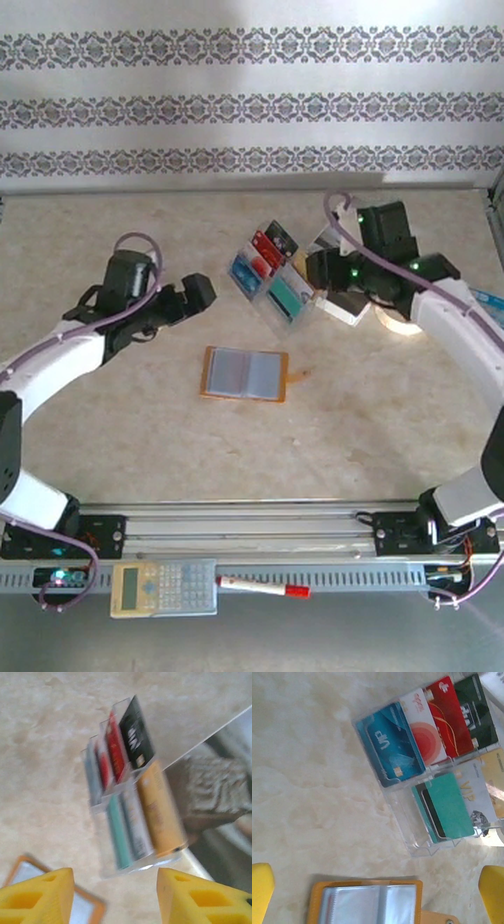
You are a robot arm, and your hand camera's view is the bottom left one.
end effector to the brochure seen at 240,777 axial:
7 in
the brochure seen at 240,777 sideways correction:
6 in to the right
